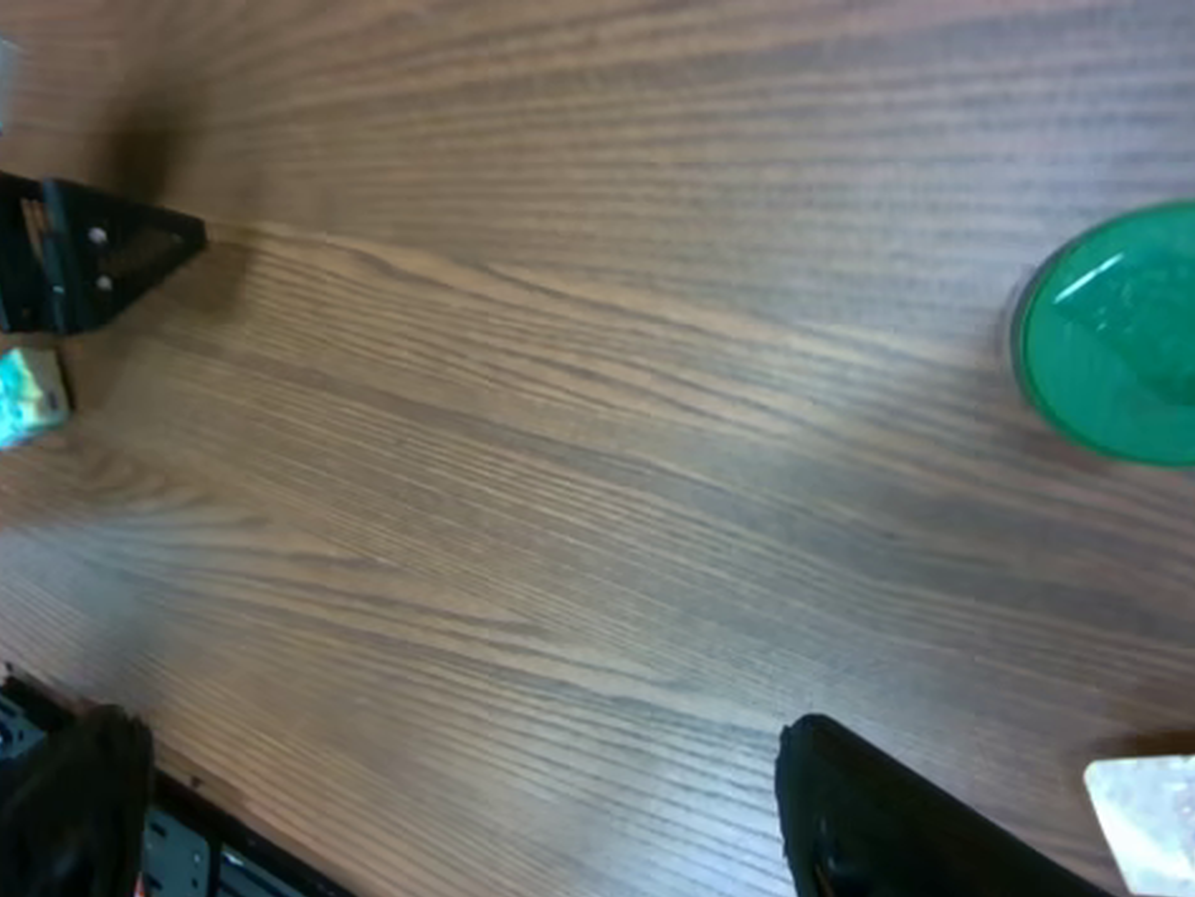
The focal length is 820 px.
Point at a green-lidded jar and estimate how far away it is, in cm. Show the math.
Pixel: (1155, 320)
Edge pixels: (1154, 209), (1154, 462)
Apparent size = 462 − 209 = 253 px
Actual size ≈ 6.2 cm
Distance from the camera = focal length × actual size / apparent size = 820 × 6.2 / 253 = 20.1 cm
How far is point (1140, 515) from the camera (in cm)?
27.5
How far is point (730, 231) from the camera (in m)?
0.330
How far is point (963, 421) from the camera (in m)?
0.297
